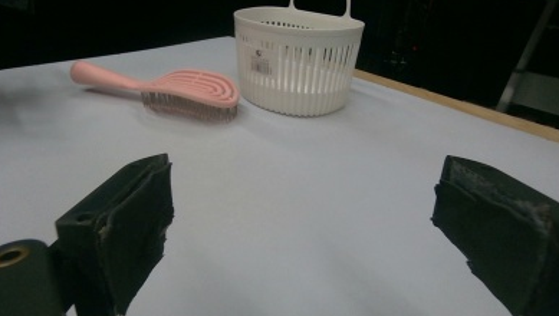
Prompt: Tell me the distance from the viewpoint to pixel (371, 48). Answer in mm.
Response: ~1561 mm.

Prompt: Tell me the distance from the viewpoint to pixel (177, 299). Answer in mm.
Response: ~173 mm.

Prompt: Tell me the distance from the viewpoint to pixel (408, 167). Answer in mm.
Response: ~298 mm.

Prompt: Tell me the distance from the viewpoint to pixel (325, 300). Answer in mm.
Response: ~178 mm.

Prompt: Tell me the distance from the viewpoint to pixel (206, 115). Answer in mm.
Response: ~364 mm.

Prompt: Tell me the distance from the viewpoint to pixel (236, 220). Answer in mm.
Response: ~227 mm.

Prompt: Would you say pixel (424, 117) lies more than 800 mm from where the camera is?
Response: No.

